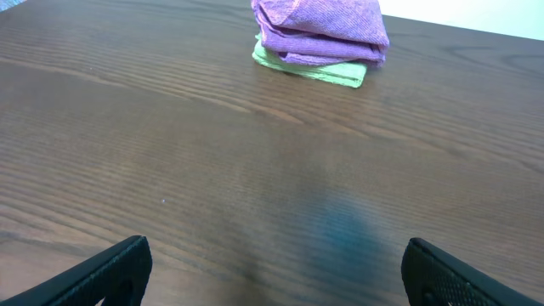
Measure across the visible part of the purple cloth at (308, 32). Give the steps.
True size ~ 14.6 cm
Opposite edges: (261, 32), (385, 32)
Apparent size = 385 - 261 = 124 px
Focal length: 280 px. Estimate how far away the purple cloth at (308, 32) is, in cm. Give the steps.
Distance = focal length * true size / apparent size = 280 * 14.6 / 124 = 33.0 cm
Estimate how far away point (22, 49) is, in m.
0.375
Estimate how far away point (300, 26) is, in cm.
30.4
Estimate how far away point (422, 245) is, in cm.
8.5
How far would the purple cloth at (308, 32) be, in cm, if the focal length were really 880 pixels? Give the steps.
Distance = focal length * true size / apparent size = 880 * 14.6 / 124 = 103.6 cm
